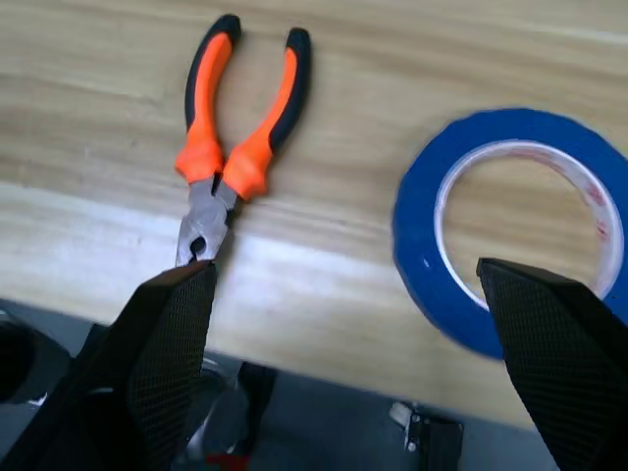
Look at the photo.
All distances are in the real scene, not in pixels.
Query: Distance from pixel (x=261, y=170) to pixel (x=161, y=360)? No need to be exact.
Result: approximately 122 mm
Query: which one closer to camera, pixel (x=544, y=78) or pixel (x=107, y=312)?
Result: pixel (x=107, y=312)
Query: How much is the distance from pixel (x=286, y=235) to pixel (x=107, y=312)? No need to be exact.
Result: approximately 88 mm
Query: Range to pixel (x=566, y=44)? No need to be exact.
Result: approximately 210 mm
Query: What's the as-the-crow-flies distance from pixel (x=566, y=44) to pixel (x=442, y=88)? No need to be exact.
Result: approximately 76 mm
Query: Please report the distance between the lens and pixel (x=161, y=360). No need to be exact.
Result: approximately 67 mm
Query: Estimate the distance from the camera to pixel (x=442, y=88). No need to be exact.
Result: approximately 203 mm
